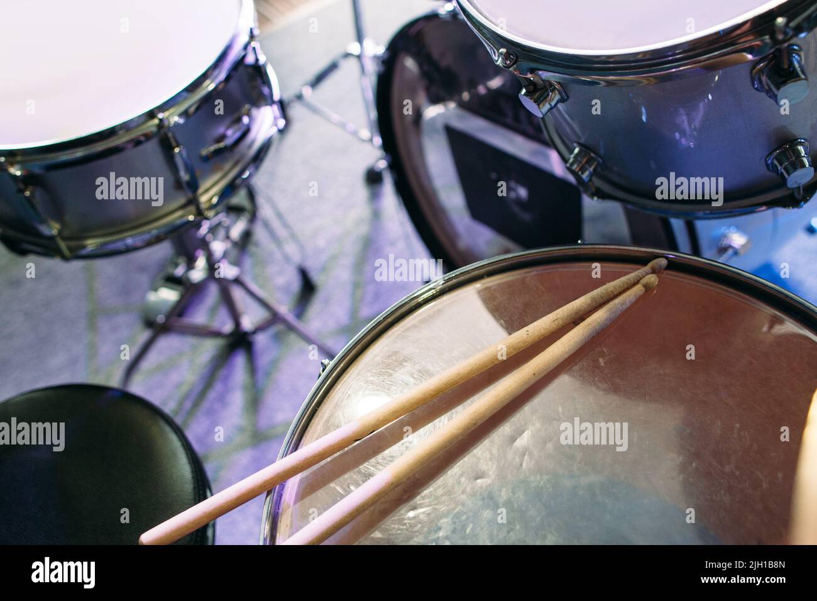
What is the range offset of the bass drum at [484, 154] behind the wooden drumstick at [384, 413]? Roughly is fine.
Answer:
44cm
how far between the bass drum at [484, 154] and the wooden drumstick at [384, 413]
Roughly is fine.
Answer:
51cm
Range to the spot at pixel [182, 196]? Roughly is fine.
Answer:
96cm
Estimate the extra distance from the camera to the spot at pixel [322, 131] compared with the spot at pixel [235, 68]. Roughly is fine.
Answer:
59cm
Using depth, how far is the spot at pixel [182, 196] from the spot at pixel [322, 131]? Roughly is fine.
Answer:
58cm
